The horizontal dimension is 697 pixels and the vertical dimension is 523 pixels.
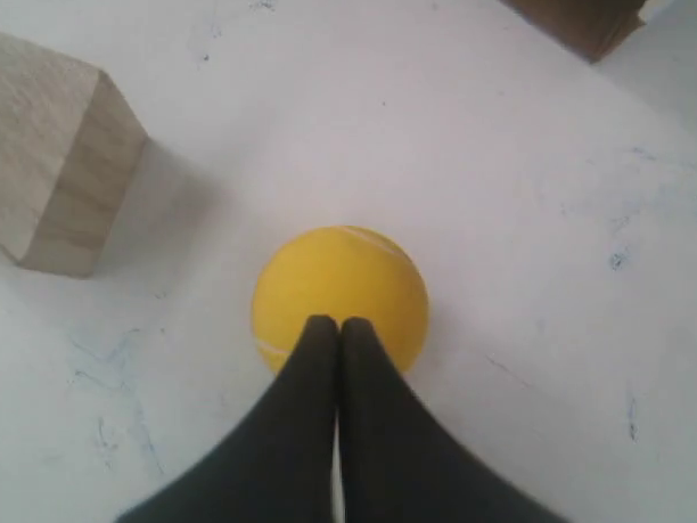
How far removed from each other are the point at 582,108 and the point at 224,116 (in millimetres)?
160

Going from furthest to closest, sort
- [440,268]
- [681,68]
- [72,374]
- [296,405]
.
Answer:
1. [681,68]
2. [440,268]
3. [72,374]
4. [296,405]

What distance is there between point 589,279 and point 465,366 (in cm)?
6.7

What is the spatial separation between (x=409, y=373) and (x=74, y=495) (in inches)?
5.05

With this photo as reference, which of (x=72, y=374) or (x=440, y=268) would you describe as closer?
(x=72, y=374)

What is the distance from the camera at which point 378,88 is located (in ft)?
0.800

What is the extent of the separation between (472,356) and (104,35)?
0.200 metres

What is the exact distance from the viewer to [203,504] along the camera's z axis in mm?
64

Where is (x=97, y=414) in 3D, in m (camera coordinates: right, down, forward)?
(-0.091, 0.055, 0.207)

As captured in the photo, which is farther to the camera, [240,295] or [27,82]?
[240,295]

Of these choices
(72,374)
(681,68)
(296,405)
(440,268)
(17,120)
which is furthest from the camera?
(681,68)

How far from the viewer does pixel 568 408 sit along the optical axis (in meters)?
0.233

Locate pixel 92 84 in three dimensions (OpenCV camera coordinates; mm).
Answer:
(-73, -51, 160)

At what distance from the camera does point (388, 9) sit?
0.251 metres

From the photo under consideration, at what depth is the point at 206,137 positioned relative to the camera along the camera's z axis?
0.229m

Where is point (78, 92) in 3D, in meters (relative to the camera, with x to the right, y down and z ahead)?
(-0.077, -0.048, 0.159)

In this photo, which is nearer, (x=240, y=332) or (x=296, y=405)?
(x=296, y=405)

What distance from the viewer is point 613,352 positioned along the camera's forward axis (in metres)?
0.239

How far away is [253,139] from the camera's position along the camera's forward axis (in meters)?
0.232

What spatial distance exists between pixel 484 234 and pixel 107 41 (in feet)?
0.579

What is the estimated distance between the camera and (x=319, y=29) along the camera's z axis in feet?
0.802

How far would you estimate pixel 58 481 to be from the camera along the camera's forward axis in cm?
20.2

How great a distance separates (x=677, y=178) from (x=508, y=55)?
95mm
